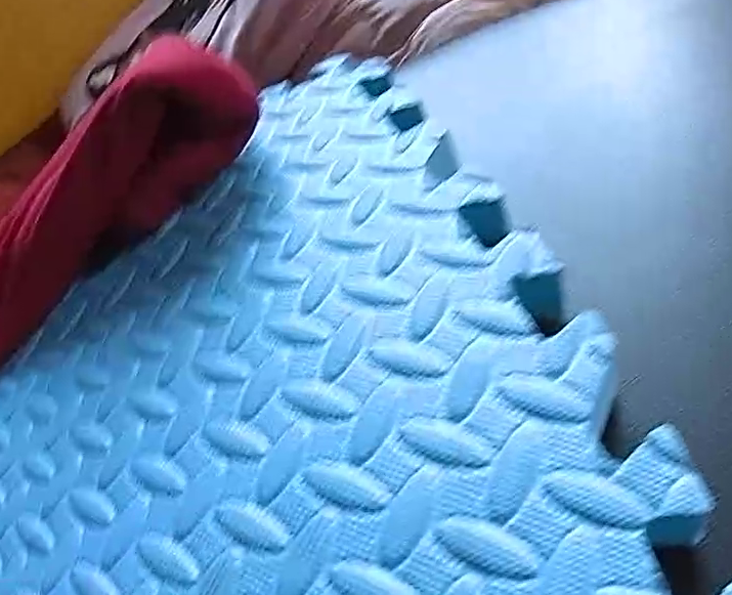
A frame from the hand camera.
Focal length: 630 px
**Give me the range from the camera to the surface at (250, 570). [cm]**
That's 16.8 centimeters.

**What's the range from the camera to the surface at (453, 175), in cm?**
About 26.1 centimeters from the camera.

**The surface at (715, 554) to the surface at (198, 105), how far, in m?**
approx 0.266 meters

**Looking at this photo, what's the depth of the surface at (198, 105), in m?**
Estimated at 0.278 meters.

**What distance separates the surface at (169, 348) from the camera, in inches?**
Around 9.8 inches.

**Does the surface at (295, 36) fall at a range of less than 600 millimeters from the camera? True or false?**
True

